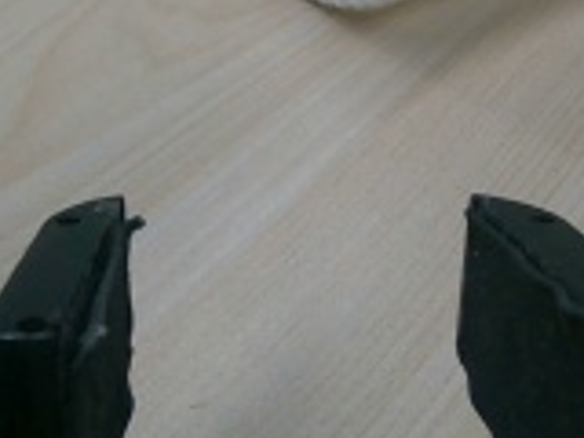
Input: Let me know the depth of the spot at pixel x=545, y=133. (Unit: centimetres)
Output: 19.9
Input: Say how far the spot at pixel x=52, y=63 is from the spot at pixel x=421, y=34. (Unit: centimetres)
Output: 9.8
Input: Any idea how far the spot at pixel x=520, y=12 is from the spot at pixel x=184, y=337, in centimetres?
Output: 13.9
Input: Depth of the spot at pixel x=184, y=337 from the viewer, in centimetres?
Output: 15.4
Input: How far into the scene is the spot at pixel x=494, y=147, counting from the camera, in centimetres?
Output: 19.4
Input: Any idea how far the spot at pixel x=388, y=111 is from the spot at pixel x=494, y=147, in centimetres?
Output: 2.7
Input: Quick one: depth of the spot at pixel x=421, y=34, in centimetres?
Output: 21.6
